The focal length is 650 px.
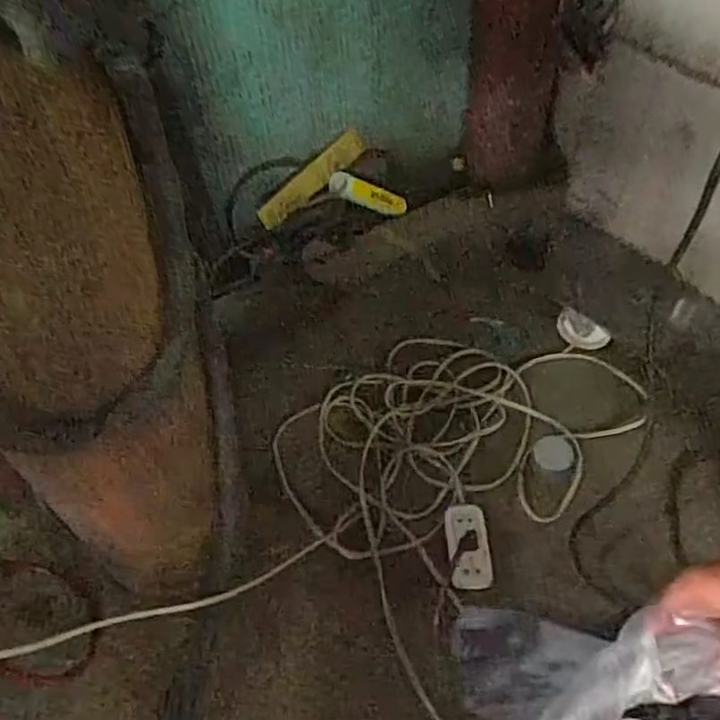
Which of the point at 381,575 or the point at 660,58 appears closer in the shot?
the point at 660,58

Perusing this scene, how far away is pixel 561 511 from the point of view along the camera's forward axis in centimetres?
98.4

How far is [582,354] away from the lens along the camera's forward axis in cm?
119.2

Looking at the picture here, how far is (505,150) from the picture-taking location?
1.459 meters

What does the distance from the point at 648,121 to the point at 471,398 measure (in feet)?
1.692

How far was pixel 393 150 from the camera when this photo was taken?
4.512 ft

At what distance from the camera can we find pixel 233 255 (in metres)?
1.318

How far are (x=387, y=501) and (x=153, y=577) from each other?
1.157 ft

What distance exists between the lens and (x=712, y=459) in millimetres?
940

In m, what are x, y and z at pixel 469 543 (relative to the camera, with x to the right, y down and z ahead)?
(0.161, 0.269, 0.959)

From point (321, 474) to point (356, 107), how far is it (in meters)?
0.673

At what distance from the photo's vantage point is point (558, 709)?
486 mm

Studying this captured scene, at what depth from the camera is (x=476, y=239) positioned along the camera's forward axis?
4.521 feet

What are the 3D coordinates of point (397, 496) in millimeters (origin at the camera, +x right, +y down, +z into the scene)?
(57, 210, 1005)

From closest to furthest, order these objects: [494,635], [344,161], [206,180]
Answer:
[494,635] < [206,180] < [344,161]

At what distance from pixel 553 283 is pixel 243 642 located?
789 millimetres

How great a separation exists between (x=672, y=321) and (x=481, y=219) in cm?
55.0

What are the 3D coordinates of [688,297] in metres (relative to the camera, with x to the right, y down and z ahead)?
(0.431, -0.082, 0.859)

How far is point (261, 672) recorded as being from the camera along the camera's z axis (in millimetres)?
911

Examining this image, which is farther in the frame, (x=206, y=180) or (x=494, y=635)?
(x=206, y=180)

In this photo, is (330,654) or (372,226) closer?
(330,654)

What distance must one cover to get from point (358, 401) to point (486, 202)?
2.082 feet

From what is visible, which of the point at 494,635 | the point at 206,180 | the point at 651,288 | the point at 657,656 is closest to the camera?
the point at 657,656
